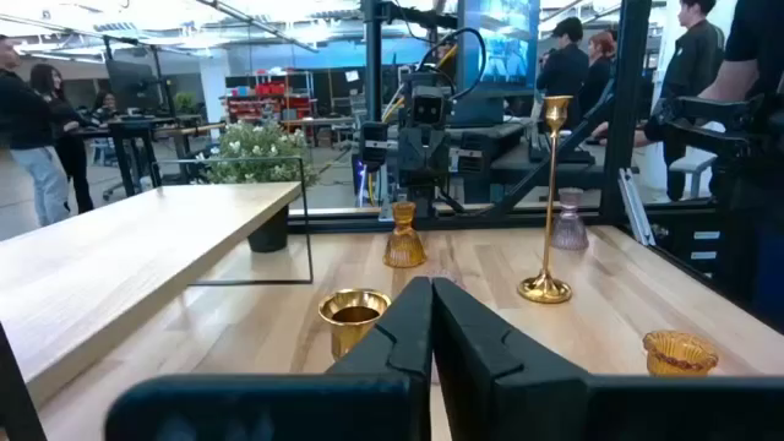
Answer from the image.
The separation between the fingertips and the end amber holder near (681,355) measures 23.2 centimetres.
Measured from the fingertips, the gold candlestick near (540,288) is 36.4 centimetres away.
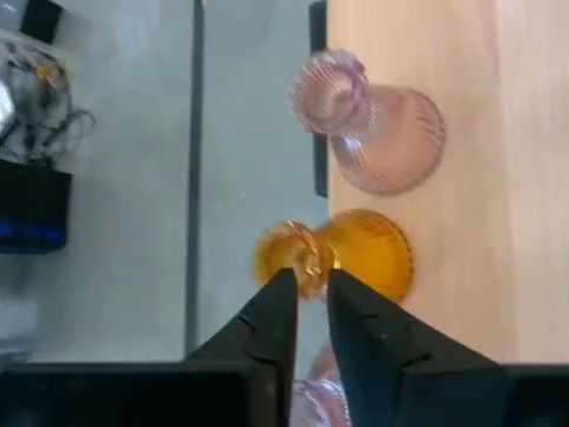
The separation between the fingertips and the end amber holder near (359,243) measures 10.5 centimetres.
